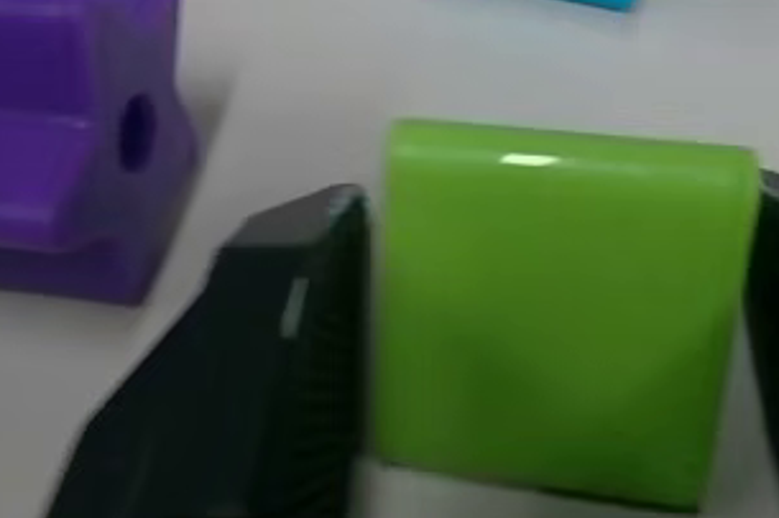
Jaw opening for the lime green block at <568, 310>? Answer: Around 1.1 in across.
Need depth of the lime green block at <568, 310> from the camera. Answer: 3.2 in from the camera.
